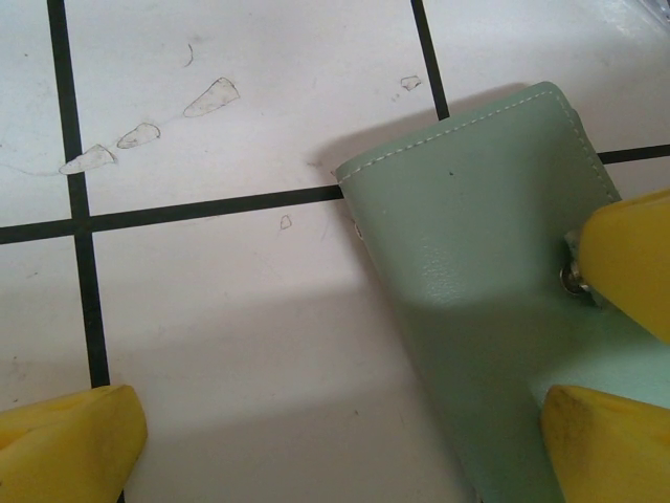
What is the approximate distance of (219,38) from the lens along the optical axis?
4.39 inches

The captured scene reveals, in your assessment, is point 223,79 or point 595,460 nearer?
point 595,460

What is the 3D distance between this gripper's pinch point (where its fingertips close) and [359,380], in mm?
13

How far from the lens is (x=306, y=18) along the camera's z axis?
11.8 centimetres

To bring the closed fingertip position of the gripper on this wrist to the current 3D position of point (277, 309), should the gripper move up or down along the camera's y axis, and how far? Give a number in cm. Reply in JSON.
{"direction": "up", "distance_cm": 2.0}

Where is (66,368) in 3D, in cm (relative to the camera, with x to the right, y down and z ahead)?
(-6.0, 2.6, 9.2)

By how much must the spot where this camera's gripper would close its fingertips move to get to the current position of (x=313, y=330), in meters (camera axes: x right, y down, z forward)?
(-0.006, -0.015, 0.011)

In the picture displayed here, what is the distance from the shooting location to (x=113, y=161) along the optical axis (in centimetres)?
10.1

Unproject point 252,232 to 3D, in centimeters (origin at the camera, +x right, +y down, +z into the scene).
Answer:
(-2.0, -0.6, 10.5)

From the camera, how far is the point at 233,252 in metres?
0.104

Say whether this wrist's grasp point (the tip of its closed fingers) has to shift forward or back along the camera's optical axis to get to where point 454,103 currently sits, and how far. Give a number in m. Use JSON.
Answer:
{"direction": "forward", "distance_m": 0.030}

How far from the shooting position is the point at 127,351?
0.095 meters

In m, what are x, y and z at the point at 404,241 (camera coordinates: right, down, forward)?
(0.017, -0.003, 0.100)

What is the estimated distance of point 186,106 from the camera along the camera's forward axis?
10.7 centimetres

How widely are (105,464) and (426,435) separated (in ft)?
0.243

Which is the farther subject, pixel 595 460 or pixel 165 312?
pixel 165 312

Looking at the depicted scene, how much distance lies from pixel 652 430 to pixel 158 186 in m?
0.113

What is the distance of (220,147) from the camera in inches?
4.21

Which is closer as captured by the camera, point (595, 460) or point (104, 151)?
point (595, 460)

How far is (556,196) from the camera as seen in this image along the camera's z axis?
0.357 ft

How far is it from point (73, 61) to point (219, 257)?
61mm

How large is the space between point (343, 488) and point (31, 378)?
0.248 ft

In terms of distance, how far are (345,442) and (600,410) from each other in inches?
2.20

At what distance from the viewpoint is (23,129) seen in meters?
0.098

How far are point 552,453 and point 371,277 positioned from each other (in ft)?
0.188
